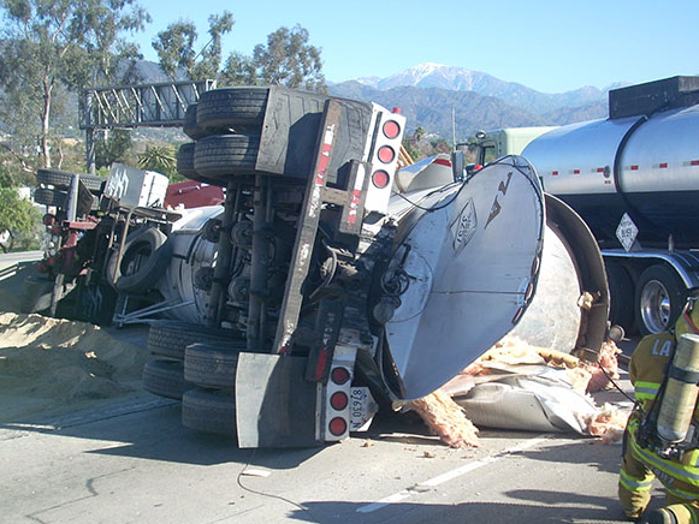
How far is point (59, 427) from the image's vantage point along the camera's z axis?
22.5 ft

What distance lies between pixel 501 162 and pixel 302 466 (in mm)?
2695

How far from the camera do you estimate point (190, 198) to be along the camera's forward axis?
20025mm

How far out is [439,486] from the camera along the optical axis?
205 inches

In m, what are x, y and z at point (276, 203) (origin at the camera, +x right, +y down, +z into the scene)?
(-0.58, -0.46, 6.28)

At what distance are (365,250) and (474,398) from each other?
152 cm

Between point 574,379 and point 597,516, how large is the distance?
2.43m

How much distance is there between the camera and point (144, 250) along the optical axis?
453 inches

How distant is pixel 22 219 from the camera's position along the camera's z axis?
34.7m

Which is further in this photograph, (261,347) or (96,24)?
(96,24)

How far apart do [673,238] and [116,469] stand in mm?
8541

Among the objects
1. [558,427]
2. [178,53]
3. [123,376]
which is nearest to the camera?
[558,427]

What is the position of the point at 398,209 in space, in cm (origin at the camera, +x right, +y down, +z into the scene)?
(45, -47, 725)

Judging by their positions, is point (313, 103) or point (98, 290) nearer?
point (313, 103)

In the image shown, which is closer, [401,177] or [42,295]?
[401,177]

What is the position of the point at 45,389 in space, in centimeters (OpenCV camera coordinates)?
(-307, 129, 802)

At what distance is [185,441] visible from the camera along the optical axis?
20.9 ft

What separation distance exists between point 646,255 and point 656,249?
2.30ft

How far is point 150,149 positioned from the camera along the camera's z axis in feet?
168

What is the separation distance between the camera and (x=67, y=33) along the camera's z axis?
49953mm

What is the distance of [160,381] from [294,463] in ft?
5.14

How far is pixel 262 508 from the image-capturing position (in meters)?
4.88

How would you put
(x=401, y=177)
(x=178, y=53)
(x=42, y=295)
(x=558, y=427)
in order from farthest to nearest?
(x=178, y=53), (x=42, y=295), (x=401, y=177), (x=558, y=427)
